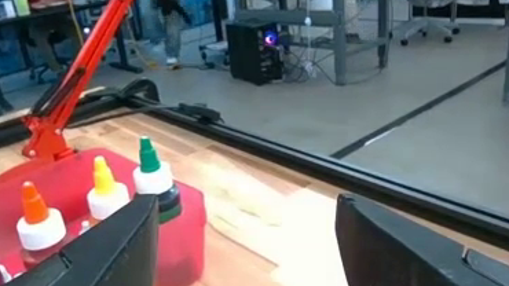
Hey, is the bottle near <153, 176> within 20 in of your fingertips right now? yes
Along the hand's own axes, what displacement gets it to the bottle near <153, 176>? 2.1 in left, 3.0 in down, 7.6 in forward
